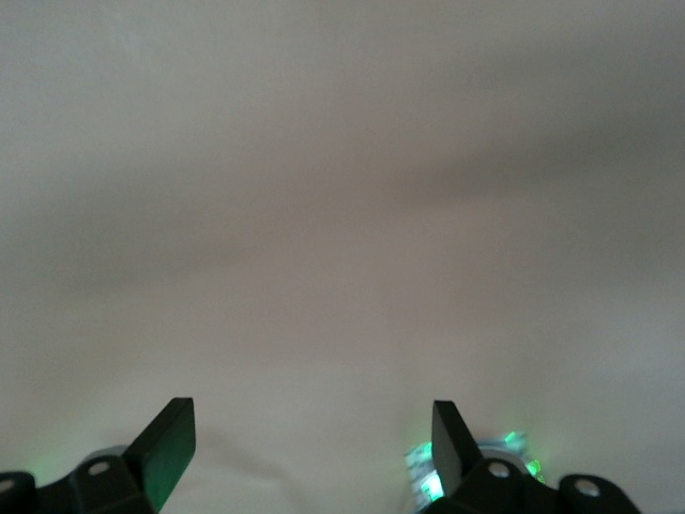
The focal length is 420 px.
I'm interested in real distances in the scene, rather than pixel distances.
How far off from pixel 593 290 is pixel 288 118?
17.10 inches

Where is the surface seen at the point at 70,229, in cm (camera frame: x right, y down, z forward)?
(-34.9, -3.7, 52.0)

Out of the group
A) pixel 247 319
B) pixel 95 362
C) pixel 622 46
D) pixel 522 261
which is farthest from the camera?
pixel 95 362

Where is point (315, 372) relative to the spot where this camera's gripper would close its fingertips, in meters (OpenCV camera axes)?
(-0.034, 0.109, 0.453)

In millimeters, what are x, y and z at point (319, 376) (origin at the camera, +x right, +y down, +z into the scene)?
(-39, 176, 620)

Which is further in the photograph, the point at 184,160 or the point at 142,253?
the point at 142,253

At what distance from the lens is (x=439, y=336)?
1.890 feet

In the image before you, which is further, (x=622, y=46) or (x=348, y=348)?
(x=348, y=348)

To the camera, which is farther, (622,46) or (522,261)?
(522,261)

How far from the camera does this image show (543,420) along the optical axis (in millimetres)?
639

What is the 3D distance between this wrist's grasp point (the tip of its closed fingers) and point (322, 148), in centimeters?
34.8

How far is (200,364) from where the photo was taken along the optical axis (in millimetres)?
620

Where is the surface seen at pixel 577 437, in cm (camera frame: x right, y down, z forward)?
(36.8, 28.4, 65.1)

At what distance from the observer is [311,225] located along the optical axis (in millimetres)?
505

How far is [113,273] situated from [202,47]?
31.5cm

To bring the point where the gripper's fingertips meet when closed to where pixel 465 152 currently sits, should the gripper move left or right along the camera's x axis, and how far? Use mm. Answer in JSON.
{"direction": "right", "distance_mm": 143}

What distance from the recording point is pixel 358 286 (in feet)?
1.785

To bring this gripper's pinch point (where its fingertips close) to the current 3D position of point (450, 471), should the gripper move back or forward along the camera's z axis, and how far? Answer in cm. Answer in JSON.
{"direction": "back", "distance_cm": 3.9}

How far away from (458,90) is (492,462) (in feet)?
1.306

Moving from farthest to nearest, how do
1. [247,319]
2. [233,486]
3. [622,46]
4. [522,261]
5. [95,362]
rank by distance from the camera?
[233,486], [95,362], [247,319], [522,261], [622,46]

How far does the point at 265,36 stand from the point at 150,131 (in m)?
0.166

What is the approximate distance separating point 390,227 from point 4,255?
507mm

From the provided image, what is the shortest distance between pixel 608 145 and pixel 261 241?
409 mm

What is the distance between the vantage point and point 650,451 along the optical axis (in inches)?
25.78

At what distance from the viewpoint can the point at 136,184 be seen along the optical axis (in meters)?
0.489

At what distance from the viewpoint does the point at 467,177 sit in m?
0.468

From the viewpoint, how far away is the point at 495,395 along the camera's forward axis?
62.0cm
